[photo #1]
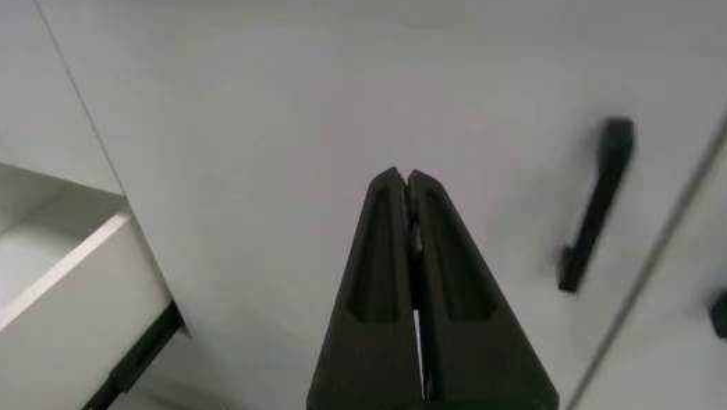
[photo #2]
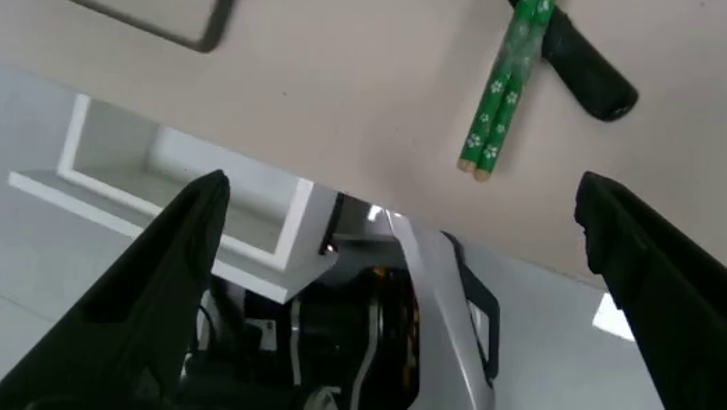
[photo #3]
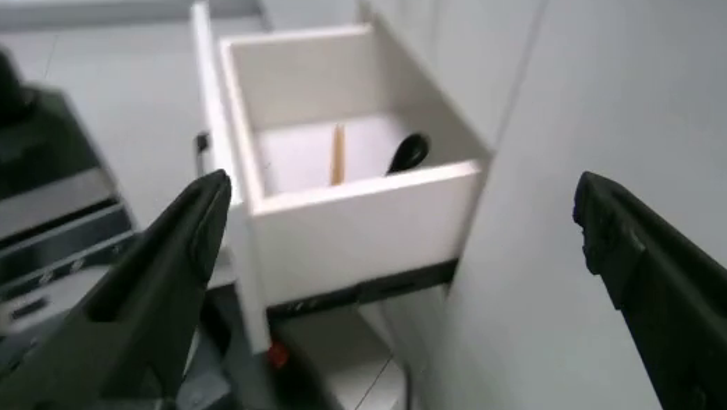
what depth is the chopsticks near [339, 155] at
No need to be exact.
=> 0.62 m, roughly.
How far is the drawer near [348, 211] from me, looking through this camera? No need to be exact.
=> Estimated at 0.39 m.
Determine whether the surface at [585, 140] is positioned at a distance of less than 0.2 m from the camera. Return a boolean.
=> False
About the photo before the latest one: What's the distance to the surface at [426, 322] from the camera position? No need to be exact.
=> Close to 0.78 m.
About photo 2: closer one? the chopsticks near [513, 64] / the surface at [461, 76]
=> the chopsticks near [513, 64]
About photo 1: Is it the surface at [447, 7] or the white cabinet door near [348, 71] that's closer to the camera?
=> The surface at [447, 7] sits closer.
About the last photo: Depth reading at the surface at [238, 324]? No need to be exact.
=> Around 0.61 m.
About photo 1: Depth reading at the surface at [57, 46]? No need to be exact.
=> That's 0.31 m.
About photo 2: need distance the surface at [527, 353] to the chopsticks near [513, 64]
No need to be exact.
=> Best guess: 0.87 m.
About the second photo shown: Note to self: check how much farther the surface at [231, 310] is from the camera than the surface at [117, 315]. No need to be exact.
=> About 0.76 m further away.
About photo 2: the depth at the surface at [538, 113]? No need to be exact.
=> Close to 0.20 m.
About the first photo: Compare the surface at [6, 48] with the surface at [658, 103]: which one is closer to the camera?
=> Pretty sure it's the surface at [658, 103].
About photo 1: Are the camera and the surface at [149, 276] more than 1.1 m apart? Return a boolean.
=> False
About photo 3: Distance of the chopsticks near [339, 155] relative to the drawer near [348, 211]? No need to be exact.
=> Looks like 0.24 m.
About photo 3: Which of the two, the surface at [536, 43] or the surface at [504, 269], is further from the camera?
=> The surface at [504, 269], I'd say.
